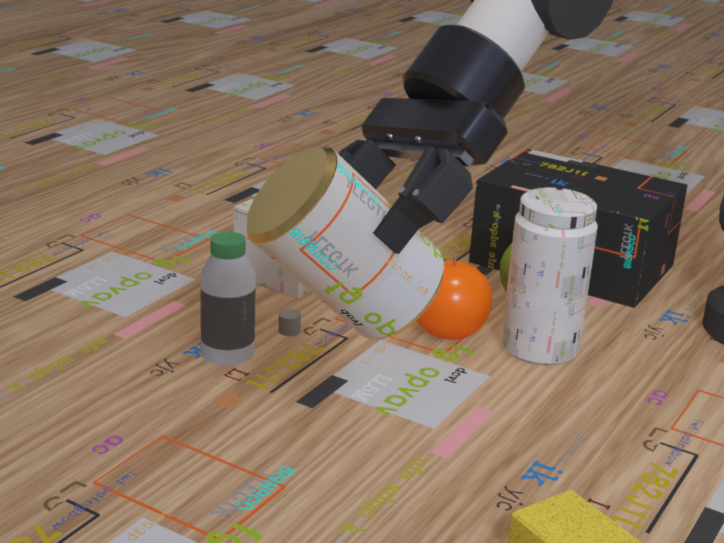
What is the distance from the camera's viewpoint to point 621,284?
1159 millimetres

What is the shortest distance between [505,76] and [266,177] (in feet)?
2.48

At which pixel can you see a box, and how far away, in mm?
(621, 219), 1135 mm

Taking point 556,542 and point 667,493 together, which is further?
point 667,493

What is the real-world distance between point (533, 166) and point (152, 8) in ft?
4.17

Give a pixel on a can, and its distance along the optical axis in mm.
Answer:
[341,245], 680 mm

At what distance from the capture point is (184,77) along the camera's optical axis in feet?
6.06

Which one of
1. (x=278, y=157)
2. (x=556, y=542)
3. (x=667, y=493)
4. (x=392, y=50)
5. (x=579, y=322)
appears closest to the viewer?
(x=556, y=542)

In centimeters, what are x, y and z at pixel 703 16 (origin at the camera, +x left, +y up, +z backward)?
(-73.2, 54.7, -248.9)

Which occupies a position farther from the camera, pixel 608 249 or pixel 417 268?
pixel 608 249

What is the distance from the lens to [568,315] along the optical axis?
3.342ft

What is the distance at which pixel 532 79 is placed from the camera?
1.94 meters

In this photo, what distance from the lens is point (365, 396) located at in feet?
3.21

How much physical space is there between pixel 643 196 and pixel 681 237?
181 mm

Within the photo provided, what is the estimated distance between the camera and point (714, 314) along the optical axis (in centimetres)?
109.7

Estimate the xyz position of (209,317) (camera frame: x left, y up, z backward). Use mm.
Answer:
(131, -40, -1000)

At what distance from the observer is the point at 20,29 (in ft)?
6.83

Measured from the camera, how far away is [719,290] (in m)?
1.13

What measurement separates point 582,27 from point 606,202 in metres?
0.43
